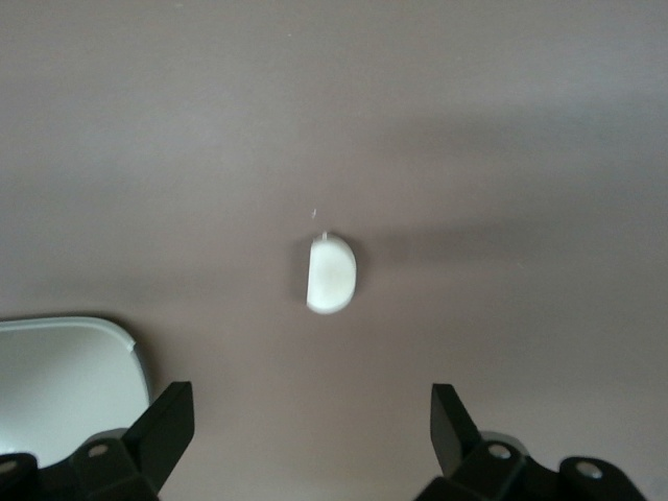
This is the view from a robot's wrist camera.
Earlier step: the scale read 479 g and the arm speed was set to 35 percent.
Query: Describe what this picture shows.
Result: A small white object with one flat side and one rounded side lies on a plain greyish-brown surface, with part of a pale tray-like item at the left and two black gripper fingers at the bottom.
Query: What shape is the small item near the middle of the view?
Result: A half-oval, like a D
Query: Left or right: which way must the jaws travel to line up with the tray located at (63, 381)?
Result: left
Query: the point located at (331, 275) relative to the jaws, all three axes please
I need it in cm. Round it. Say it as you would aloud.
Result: right by zero centimetres, up by three centimetres, forward by nineteen centimetres
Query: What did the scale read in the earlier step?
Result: The scale read 479 g.
